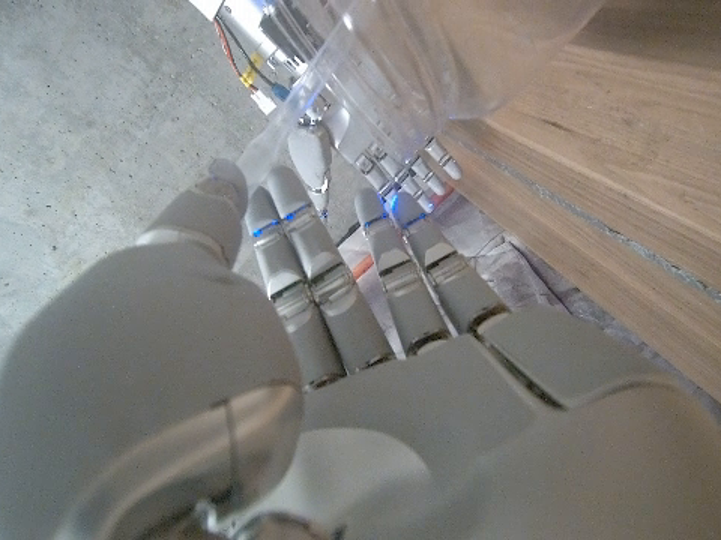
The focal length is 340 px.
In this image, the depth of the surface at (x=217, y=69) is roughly 27.1 in.
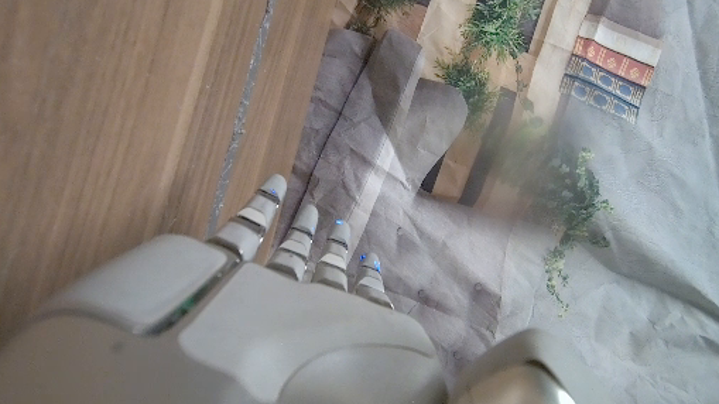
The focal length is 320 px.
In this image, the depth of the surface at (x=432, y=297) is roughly 20.8 in.
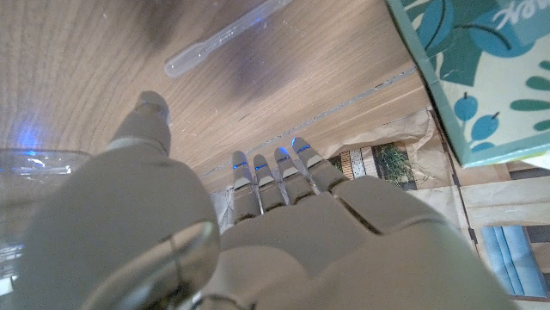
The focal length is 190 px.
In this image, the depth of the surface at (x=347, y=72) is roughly 9.4 in.
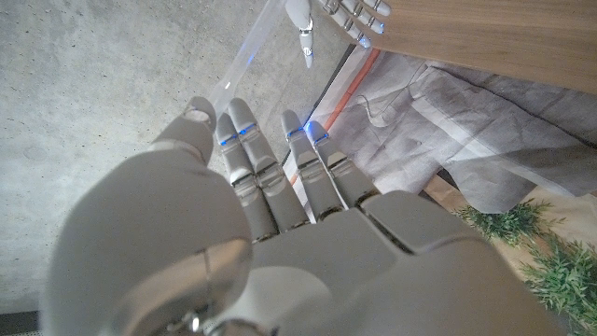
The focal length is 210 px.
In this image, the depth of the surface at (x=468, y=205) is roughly 18.2 in.
